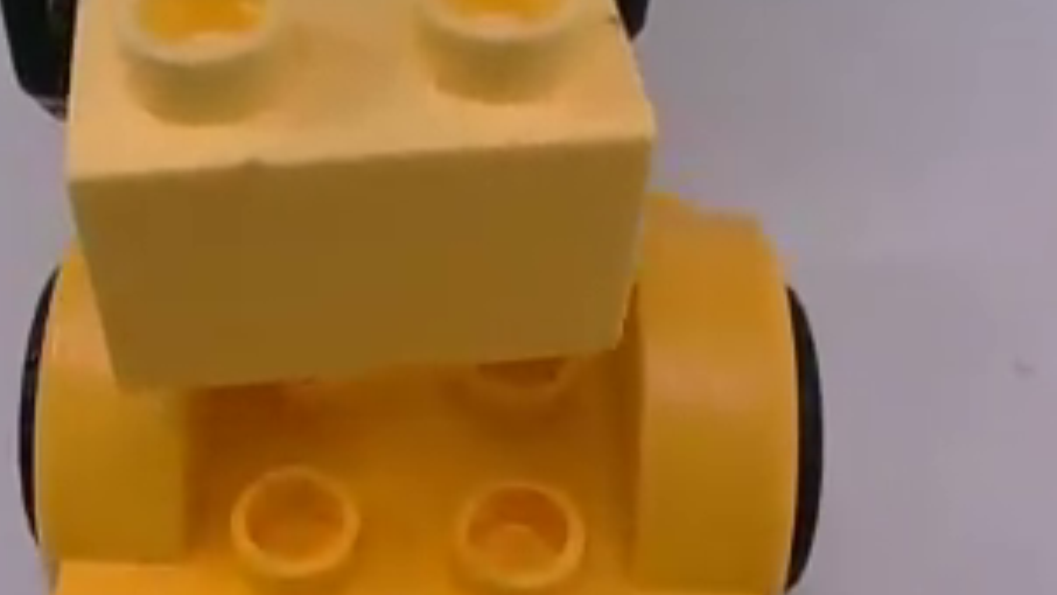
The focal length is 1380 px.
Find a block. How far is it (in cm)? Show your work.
Location: (358, 113)
Edges: (73, 105), (635, 65)
Apparent size = √((635 - 73)² + (105 - 65)²) = 563 px
Physical size ≈ 3.3 cm
Distance from the camera = focal length · physical size / apparent size = 1380 · 3.3 / 563 = 8.1 cm
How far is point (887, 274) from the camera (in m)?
0.146
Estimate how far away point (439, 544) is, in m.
0.103
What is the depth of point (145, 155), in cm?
7.7
